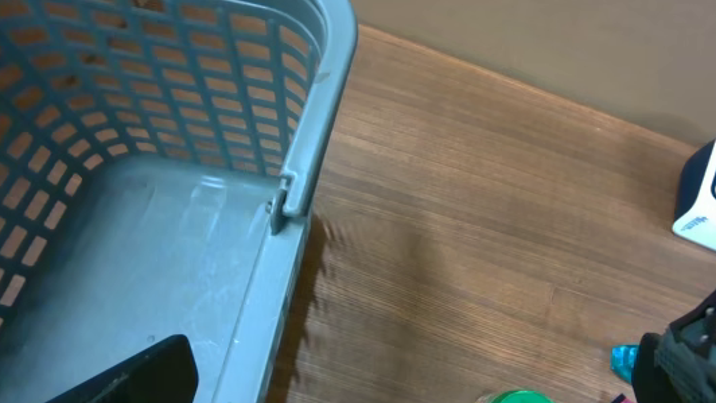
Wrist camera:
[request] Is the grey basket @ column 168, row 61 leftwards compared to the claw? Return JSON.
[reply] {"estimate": true}
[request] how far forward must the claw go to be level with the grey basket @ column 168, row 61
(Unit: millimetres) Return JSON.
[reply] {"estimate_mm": 278}
